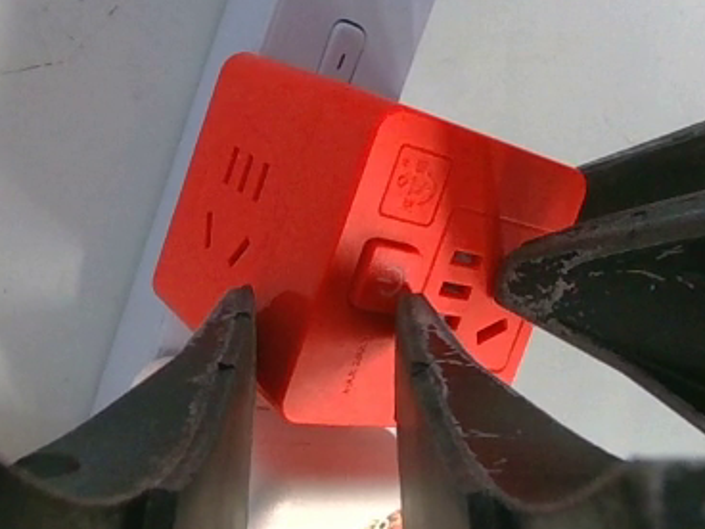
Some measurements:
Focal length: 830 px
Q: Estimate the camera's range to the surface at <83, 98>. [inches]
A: 7.5 in
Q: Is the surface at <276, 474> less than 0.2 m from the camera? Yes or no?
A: yes
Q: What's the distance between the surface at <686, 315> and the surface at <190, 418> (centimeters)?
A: 9.2 cm
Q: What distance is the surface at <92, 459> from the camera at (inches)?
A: 3.0 in
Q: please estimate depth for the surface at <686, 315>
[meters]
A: 0.142 m
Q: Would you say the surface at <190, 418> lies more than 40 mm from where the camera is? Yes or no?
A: yes
